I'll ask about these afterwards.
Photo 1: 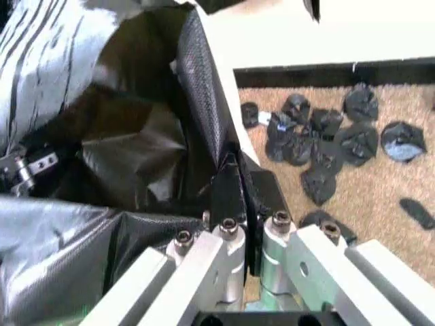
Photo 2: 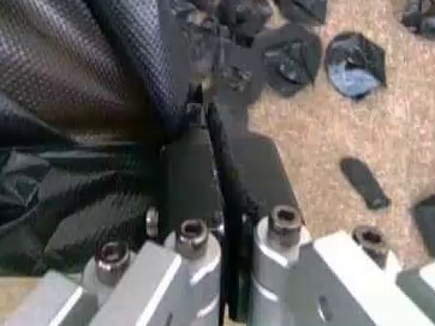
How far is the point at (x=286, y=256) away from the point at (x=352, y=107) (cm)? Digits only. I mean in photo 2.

39.6

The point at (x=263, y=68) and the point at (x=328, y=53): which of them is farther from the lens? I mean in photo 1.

point at (x=263, y=68)

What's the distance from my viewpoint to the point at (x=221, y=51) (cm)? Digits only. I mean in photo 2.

46.7

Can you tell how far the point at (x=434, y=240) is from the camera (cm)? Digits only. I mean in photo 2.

42.0

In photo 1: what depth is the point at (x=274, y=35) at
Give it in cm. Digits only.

46.2

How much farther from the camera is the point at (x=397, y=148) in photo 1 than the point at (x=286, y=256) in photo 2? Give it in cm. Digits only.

32.7

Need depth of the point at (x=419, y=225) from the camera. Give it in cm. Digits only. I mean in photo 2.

42.4

